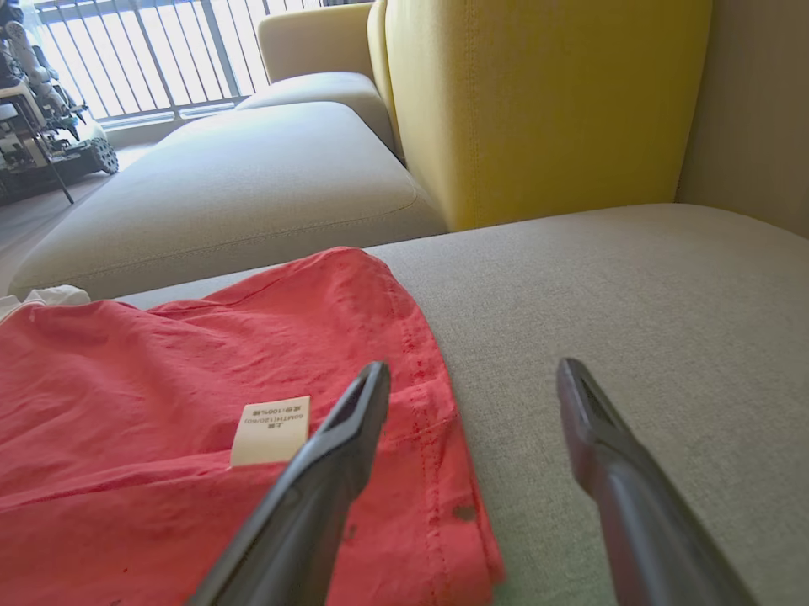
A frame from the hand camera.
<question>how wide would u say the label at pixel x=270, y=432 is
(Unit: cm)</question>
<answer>2.8 centimetres.</answer>
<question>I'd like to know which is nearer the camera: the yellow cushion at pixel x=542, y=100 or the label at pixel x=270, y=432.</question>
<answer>The label.</answer>
